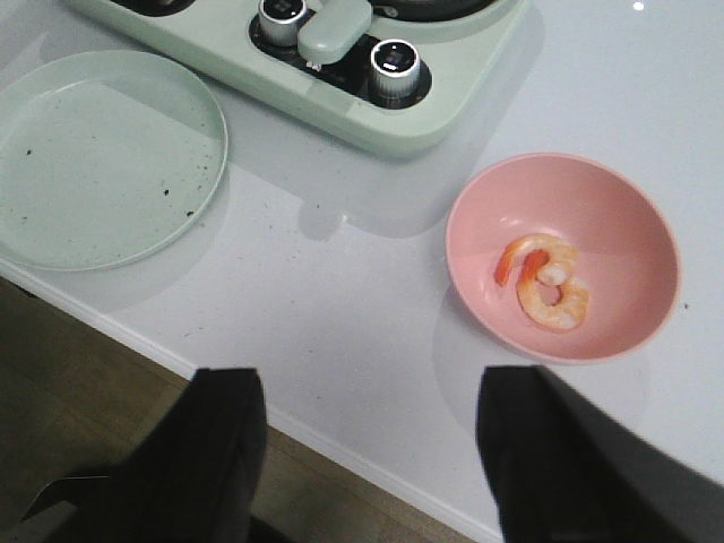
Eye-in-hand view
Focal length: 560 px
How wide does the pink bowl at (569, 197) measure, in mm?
About 132 mm
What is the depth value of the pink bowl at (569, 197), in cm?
About 36.6 cm
